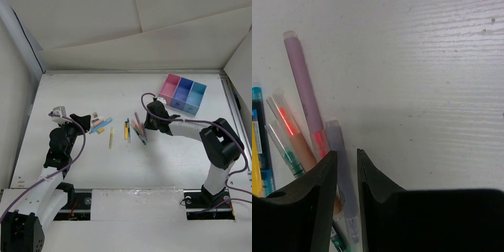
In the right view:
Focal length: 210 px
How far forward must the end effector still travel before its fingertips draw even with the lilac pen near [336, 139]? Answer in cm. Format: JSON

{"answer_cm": 2}

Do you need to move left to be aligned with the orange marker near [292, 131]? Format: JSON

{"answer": true}

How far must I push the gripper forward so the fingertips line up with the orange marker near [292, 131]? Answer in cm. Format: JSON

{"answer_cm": 3}

